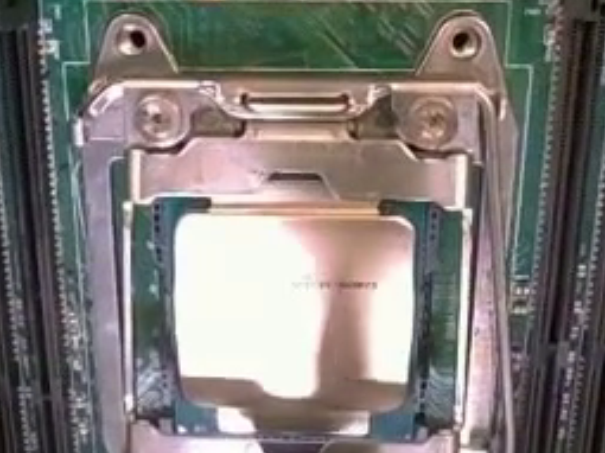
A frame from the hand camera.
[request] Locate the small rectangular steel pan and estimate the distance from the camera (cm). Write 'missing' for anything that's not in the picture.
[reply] missing
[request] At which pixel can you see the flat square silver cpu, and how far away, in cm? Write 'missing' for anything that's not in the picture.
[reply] (297, 295), 17 centimeters
